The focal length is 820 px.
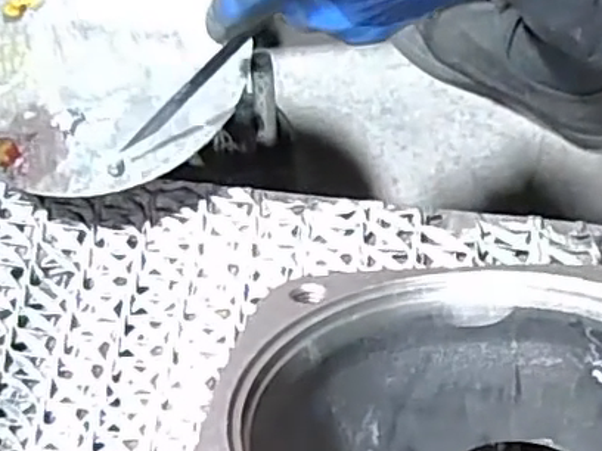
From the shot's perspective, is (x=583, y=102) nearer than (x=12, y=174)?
No

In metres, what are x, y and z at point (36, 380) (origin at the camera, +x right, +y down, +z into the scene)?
(-0.136, 0.081, 0.441)

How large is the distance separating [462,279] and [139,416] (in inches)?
8.50

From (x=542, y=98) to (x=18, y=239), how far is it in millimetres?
392

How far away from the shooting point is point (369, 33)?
0.345 m

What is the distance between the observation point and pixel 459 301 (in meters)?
0.278

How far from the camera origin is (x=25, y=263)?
1.529 feet

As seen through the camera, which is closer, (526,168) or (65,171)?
(65,171)

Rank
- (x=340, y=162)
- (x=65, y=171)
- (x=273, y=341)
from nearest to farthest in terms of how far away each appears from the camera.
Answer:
(x=273, y=341) → (x=65, y=171) → (x=340, y=162)

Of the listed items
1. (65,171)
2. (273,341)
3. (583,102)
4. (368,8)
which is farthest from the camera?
(583,102)

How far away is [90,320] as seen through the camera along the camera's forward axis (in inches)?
17.72

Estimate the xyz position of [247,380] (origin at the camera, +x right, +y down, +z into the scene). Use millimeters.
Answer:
(-15, 43, 229)

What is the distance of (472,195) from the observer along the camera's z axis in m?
0.660

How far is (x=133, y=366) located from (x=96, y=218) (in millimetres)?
87

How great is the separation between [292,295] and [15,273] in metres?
0.247

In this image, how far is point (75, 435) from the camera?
0.426m

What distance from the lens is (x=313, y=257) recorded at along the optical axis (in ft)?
1.449

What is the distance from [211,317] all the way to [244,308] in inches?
0.70

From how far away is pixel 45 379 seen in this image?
17.36 inches

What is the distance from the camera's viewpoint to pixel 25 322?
45.5 cm

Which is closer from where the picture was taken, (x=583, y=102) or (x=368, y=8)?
(x=368, y=8)

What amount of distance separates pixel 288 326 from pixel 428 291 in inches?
2.08

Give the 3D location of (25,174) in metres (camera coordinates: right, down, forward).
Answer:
(-0.140, -0.026, 0.435)
